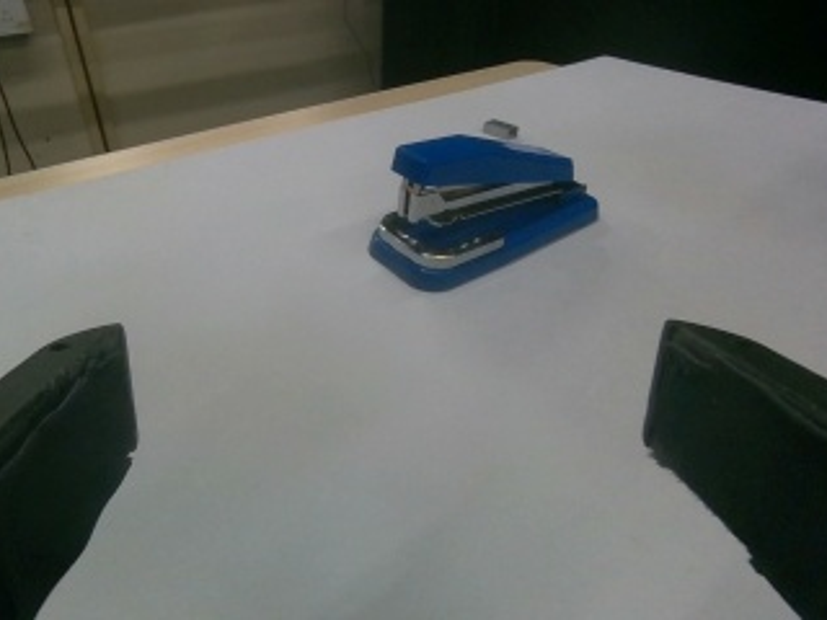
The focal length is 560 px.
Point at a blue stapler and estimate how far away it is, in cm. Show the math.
Position in the image: (492, 195)
Edge pixels: (370, 244), (556, 155)
Size in the image = sqrt((556 - 370)**2 + (244 - 155)**2) = 206 px
Real size ~ 11.0 cm
Depth = focal length * real size / size in the image = 560 * 11.0 / 206 = 29.9 cm
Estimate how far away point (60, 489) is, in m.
0.069
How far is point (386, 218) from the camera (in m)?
0.294
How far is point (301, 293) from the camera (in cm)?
27.1
